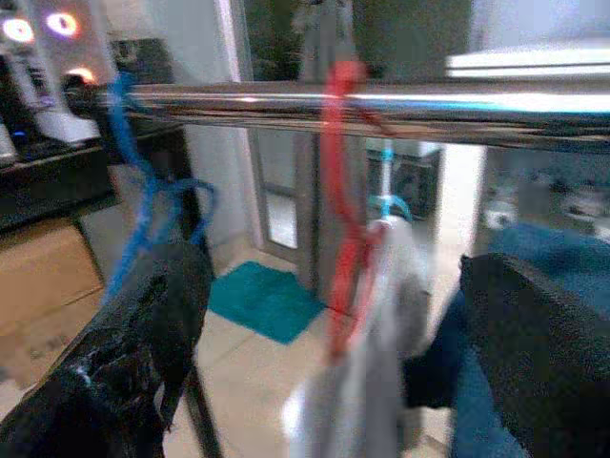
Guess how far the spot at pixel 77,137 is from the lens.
1.063 m
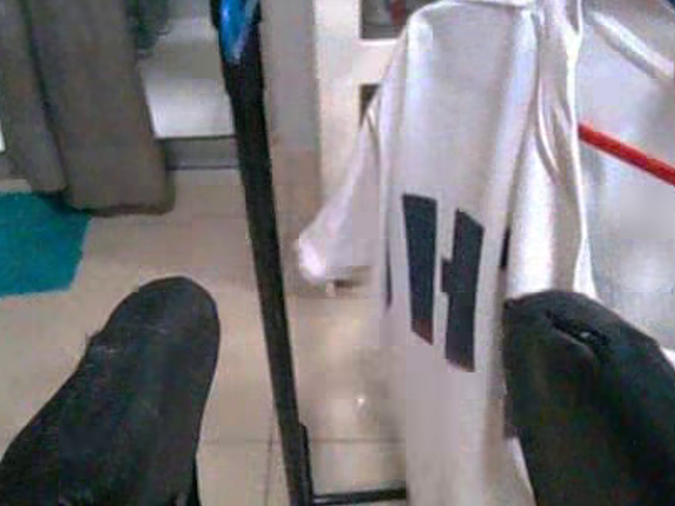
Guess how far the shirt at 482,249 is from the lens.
0.416 m
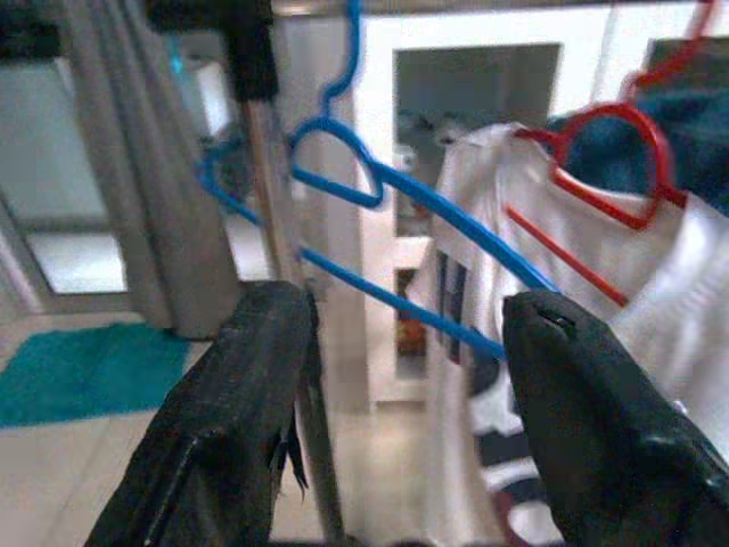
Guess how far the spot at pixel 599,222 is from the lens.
0.302 m
